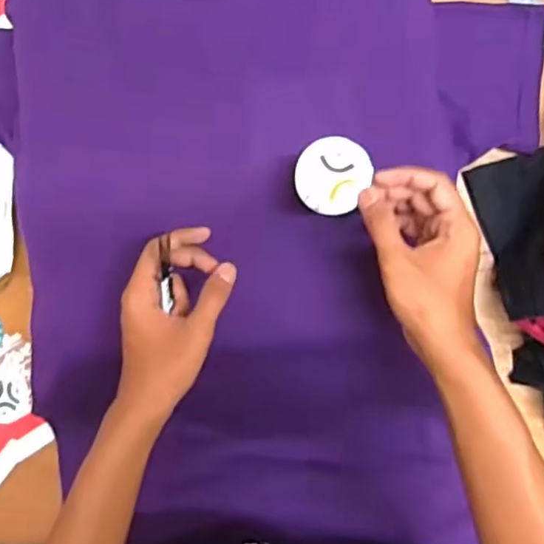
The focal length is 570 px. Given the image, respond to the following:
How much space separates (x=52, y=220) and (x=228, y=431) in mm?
337

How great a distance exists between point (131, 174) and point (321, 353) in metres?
0.331

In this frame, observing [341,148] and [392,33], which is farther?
[392,33]

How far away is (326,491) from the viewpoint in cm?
74.4

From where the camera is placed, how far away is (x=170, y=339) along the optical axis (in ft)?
1.444

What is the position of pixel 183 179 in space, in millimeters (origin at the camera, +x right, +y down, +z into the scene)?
(-94, -98, 581)

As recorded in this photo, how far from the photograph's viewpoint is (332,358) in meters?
0.748

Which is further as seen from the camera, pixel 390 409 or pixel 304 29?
pixel 390 409

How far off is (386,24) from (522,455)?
0.374m

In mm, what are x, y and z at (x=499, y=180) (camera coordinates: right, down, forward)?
(246, -105, 661)

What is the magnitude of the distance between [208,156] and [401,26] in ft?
0.743

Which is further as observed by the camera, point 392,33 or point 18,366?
point 18,366

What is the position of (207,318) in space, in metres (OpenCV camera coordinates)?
(-0.053, 0.034, 0.452)

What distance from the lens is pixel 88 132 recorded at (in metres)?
0.546

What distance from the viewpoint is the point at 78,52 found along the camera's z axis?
1.724ft

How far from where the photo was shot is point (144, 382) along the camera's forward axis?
0.434 metres

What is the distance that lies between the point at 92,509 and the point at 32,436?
0.297 m

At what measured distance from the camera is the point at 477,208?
0.667 meters

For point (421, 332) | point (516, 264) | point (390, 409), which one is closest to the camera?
point (421, 332)

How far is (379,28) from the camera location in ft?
1.759

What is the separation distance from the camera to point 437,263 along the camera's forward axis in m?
0.439

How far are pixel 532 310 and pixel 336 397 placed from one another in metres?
0.249

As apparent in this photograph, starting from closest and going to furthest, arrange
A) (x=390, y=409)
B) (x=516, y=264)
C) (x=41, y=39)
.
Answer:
(x=41, y=39), (x=516, y=264), (x=390, y=409)
